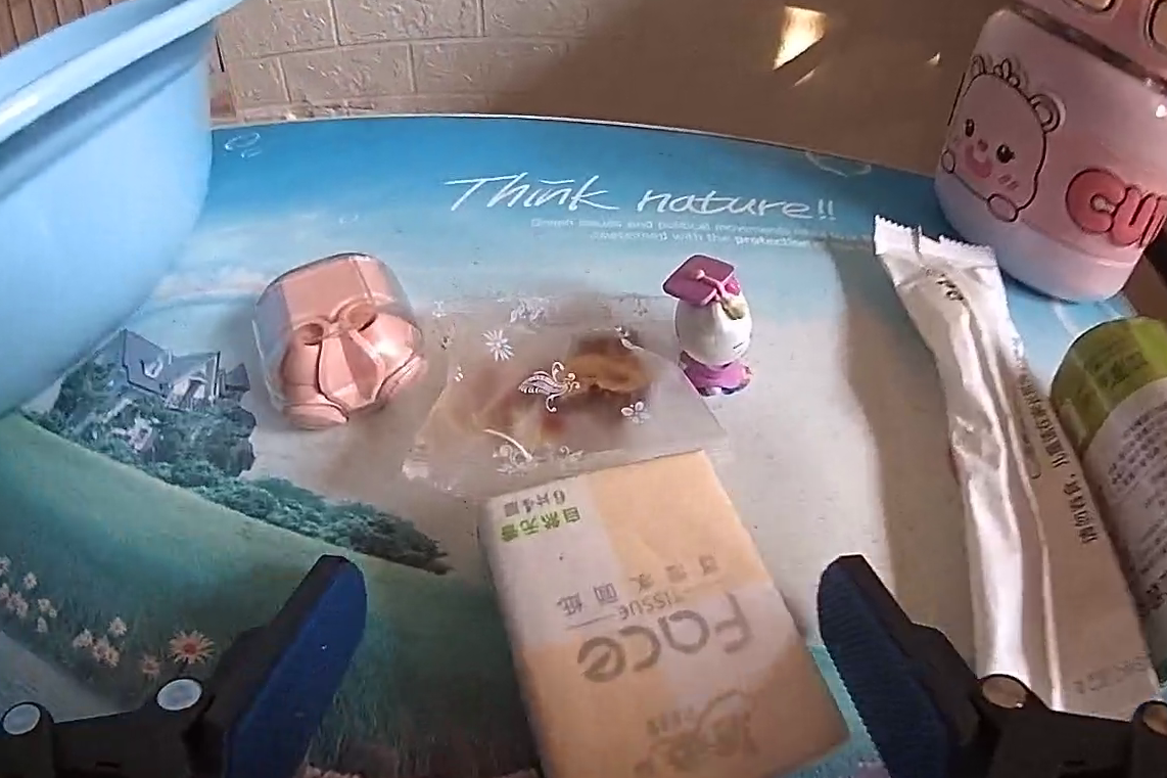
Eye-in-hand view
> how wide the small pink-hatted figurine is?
1.8 centimeters
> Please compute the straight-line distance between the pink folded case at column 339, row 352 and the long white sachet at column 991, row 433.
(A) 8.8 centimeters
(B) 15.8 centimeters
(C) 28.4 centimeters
(B)
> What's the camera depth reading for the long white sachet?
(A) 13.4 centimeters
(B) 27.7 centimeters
(A)
